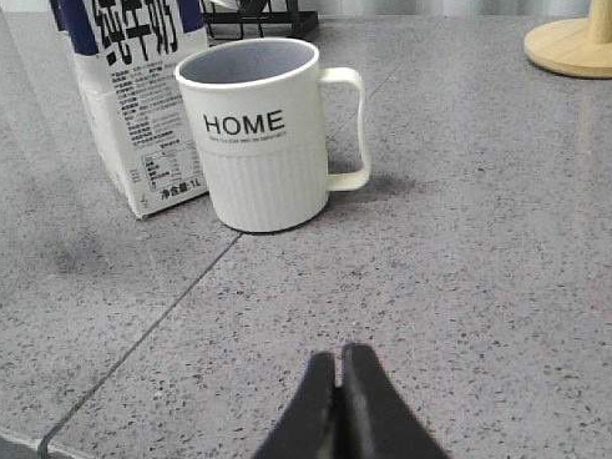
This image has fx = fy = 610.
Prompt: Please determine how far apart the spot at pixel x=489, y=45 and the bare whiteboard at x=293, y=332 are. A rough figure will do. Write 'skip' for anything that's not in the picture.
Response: skip

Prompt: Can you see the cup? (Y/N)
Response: Y

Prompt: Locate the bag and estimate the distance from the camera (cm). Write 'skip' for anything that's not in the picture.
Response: skip

